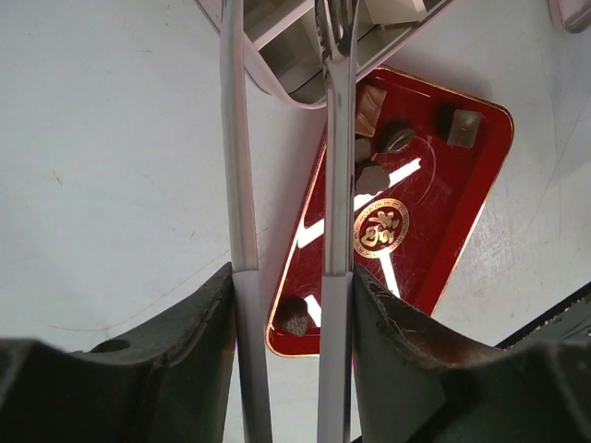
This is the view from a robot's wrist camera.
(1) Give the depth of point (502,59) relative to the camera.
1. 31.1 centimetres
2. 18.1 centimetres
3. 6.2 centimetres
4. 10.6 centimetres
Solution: 1
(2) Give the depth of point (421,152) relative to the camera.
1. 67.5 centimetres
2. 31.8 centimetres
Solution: 2
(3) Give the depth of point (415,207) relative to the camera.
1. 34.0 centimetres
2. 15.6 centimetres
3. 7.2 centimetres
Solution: 1
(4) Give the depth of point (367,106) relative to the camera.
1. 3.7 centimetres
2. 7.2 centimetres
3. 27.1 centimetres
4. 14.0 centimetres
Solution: 3
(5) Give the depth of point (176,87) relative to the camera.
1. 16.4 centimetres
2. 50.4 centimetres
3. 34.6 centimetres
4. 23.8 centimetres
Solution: 4
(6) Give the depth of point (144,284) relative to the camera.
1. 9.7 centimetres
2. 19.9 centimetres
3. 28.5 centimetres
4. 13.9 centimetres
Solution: 3
